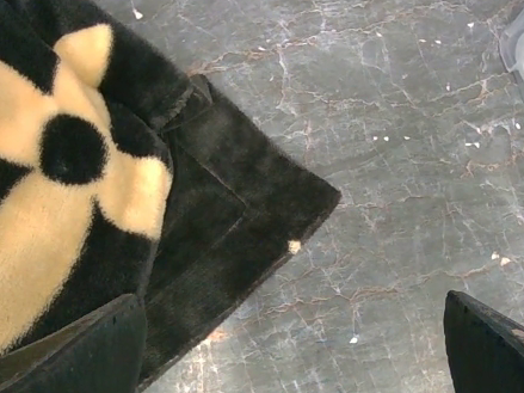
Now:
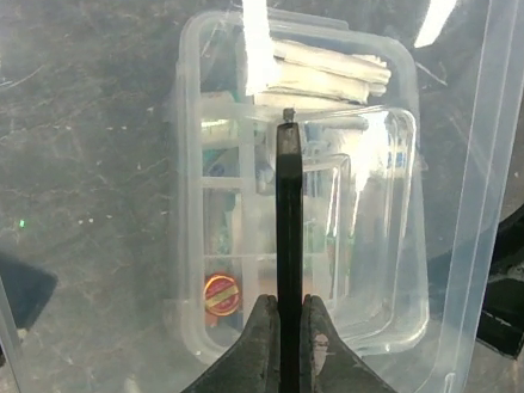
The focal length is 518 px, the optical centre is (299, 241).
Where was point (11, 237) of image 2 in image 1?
[302, 141]
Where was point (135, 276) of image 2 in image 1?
[424, 210]
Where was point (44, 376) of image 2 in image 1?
[309, 301]
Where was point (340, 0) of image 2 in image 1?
out of view
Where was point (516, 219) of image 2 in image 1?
out of view
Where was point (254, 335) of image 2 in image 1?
on the gripper
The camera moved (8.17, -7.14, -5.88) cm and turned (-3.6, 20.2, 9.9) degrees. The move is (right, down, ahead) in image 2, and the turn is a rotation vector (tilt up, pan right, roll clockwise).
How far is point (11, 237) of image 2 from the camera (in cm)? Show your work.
Match in image 1: (302, 141)
Lens distortion: small
With the camera's turn undone = (302, 141) rotated by (3.6, -20.2, -9.9) degrees = (89, 116)
Shift in y = 116 - 237 = -121 px
Pixels from centre = 116 - 241 = -125 px
Depth = (focal length * move down - pixels from centre * move ahead) / shift = (518 * (-7.14) - (-125) * (-5.88)) / (-121) = (-3698.52 - 735) / (-121) = -4433.52 / (-121) = 36.6 cm
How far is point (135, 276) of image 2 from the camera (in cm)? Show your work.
Match in image 1: (424, 210)
Lens distortion: small
With the camera's turn undone = (424, 210) rotated by (3.6, -20.2, -9.9) degrees = (230, 173)
Shift in y = 173 - 276 = -103 px
Pixels from centre = 173 - 241 = -68 px
Depth = (focal length * move down - pixels from centre * move ahead) / shift = (518 * (-7.14) - (-68) * (-5.88)) / (-103) = (-3698.52 - 399.84) / (-103) = -4098.36 / (-103) = 39.8 cm
